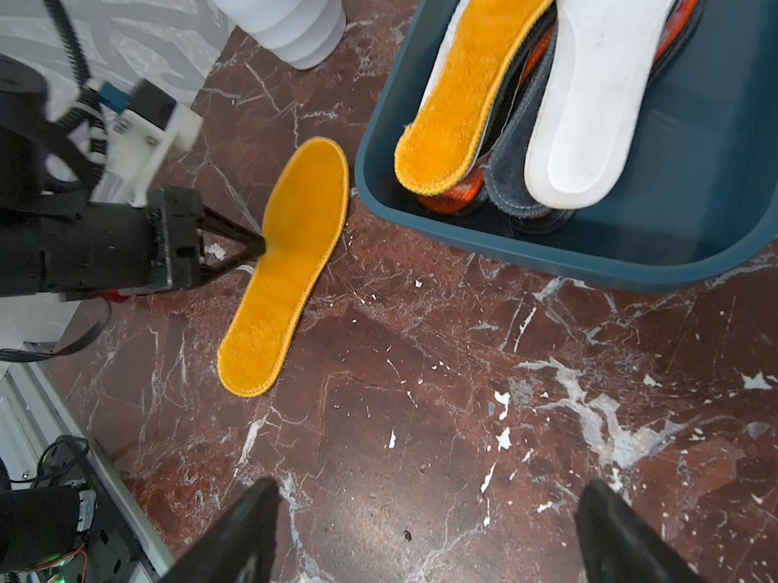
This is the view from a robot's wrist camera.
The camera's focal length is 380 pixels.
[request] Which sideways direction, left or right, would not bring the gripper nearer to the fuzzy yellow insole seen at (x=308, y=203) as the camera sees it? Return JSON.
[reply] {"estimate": "right"}
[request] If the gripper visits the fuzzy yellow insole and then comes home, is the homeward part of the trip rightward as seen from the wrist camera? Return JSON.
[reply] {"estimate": "yes"}
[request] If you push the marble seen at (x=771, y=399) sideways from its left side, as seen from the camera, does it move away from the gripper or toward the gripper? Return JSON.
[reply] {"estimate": "away from the gripper"}
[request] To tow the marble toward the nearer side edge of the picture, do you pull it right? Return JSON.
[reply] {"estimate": "yes"}
